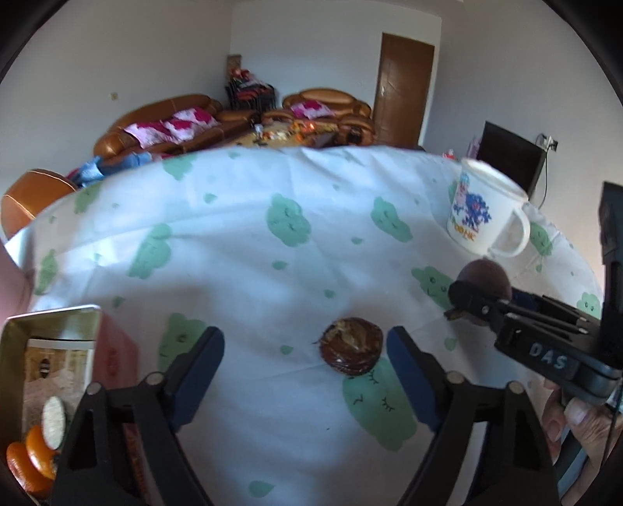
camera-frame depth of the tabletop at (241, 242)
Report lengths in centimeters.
about 22.0 centimeters
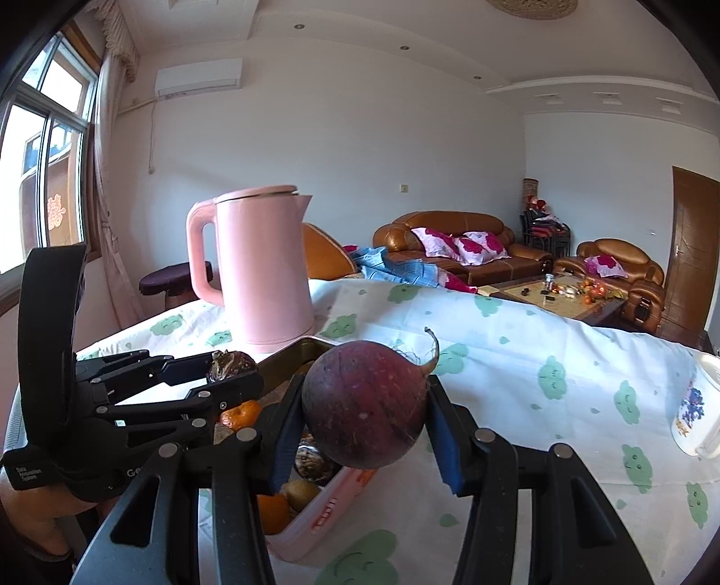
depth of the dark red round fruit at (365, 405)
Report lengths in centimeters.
about 8.8 centimeters
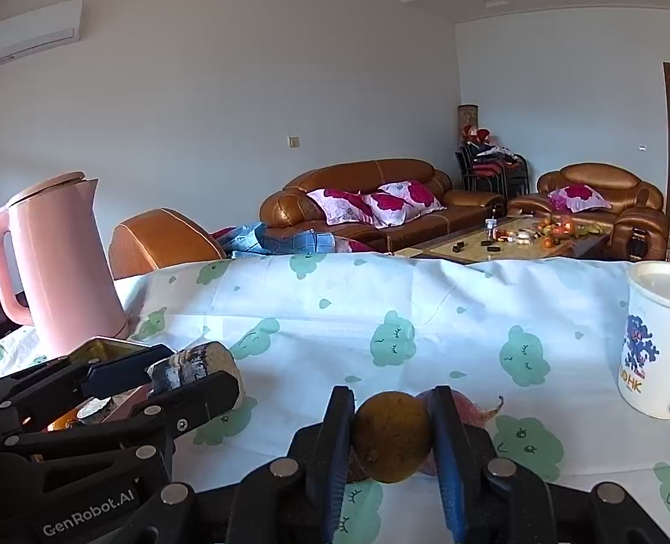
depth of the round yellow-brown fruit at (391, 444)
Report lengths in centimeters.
about 9.8 centimeters
